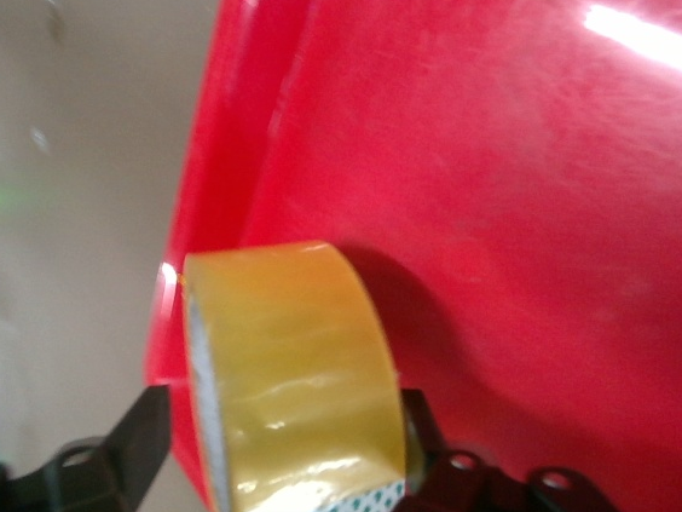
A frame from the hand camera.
how far is the tape located at column 298, row 406 off the gripper centerline, left or right?
Right by 5 mm.

